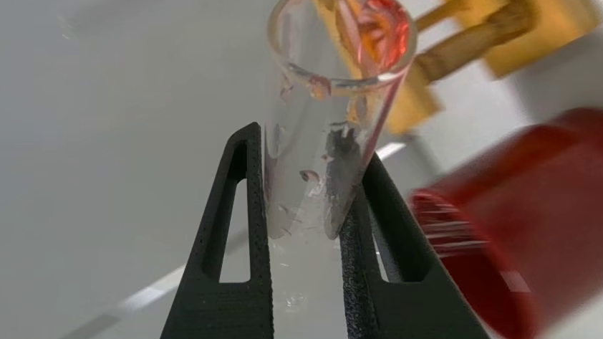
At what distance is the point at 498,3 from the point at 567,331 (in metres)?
0.270

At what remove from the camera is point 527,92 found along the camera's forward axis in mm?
258

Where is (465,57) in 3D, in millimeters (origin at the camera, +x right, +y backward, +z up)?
(68, -197, 46)

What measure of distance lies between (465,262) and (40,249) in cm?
32.8

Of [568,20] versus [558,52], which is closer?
[568,20]

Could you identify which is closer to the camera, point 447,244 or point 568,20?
point 568,20

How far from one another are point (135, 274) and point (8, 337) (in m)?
0.116

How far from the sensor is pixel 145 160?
1.268 feet

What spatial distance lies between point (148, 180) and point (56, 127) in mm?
93

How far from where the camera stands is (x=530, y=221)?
0.196 meters

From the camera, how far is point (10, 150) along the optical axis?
1.225 ft

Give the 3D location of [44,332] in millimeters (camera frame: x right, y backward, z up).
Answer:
(-215, -368, -136)

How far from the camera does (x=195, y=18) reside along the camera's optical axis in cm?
39.8

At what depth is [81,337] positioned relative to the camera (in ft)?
1.219

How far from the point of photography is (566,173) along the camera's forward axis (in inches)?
8.11

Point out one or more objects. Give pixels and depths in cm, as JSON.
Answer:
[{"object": "dark red cup", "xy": [556, 218], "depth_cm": 19.7}]

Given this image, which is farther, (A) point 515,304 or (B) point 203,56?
(B) point 203,56

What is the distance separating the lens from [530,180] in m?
0.207
